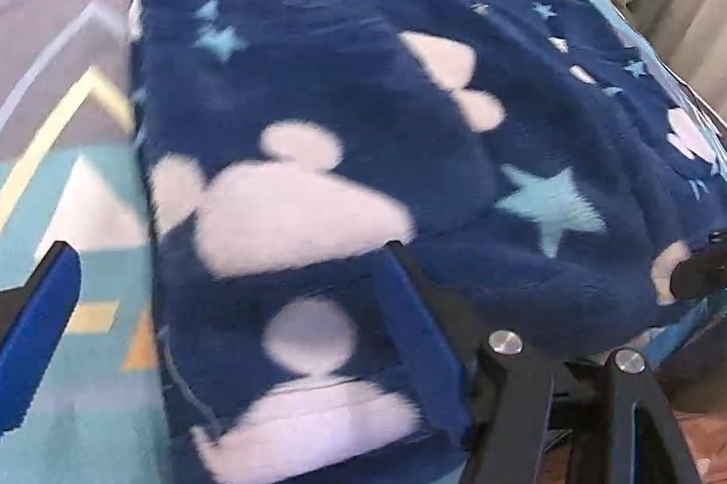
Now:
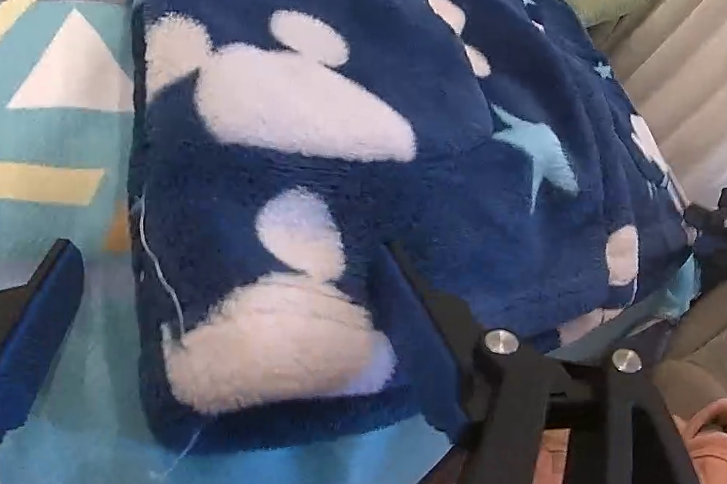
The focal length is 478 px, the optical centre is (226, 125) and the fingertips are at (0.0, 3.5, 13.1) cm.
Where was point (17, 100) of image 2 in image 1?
[42, 250]
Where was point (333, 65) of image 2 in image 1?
[328, 168]
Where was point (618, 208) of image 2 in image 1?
[662, 226]
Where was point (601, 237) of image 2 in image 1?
[643, 265]
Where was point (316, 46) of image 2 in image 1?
[309, 153]
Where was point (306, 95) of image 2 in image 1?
[301, 207]
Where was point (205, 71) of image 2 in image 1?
[201, 210]
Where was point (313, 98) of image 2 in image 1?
[308, 209]
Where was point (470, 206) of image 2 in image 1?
[480, 270]
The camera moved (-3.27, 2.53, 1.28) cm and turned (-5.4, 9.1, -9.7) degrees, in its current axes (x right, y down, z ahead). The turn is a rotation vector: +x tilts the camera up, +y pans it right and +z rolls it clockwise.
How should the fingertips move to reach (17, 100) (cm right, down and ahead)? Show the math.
Same point in image 1: (42, 250)
Lens distortion: large, but it has little effect on this depth
Corrected for the turn = (42, 250) rotated by (5.4, -9.1, 9.7) degrees = (-64, 170)
Shift in x = -64 - 17 = -81 px
Pixels from centre = -64 - 226 = -290 px
Depth = (focal length * move right - pixels from centre * move ahead) / shift = (478 * (-3.27) - (-290) * 1.28) / (-81) = (-1563.06 - (-371.2)) / (-81) = -1191.86 / (-81) = 14.7 cm
Right of the camera ≈ -6.9 cm
Down from the camera ≈ -0.8 cm
Offset = (right, down, depth) - fingertips = (-6.9, -0.8, 14.7) - (0.0, 3.5, 13.1) = (-6.9, -4.3, 1.6) cm
Would the fingertips close on that exact spot? no
